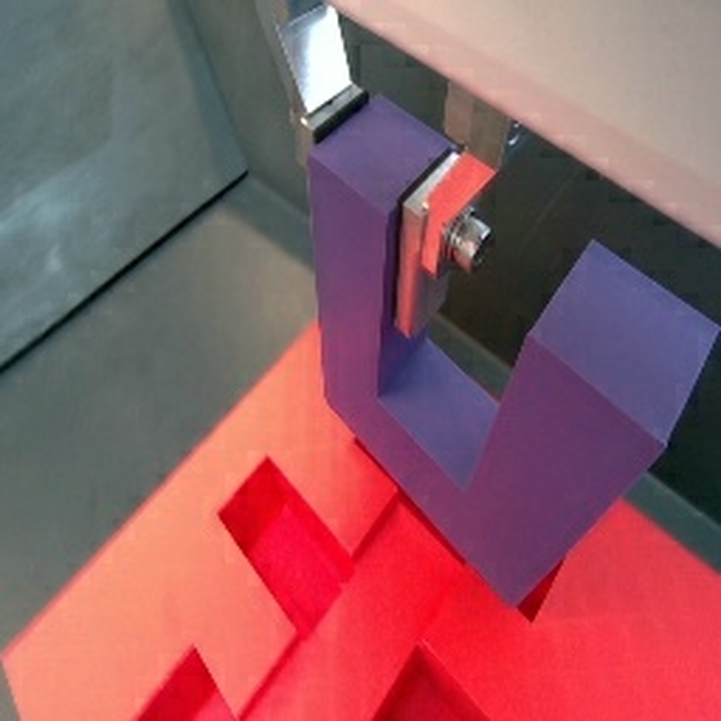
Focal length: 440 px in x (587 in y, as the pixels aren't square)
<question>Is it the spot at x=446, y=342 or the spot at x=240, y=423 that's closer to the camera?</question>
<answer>spot at x=240, y=423</answer>
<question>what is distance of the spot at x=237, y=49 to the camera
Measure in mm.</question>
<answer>399</answer>
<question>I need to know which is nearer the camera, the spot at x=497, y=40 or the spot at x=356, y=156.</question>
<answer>spot at x=497, y=40</answer>
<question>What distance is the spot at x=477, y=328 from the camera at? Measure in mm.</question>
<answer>316</answer>
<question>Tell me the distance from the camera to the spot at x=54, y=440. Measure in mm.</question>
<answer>318</answer>
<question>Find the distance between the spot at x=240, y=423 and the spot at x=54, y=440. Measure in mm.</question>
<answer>172</answer>
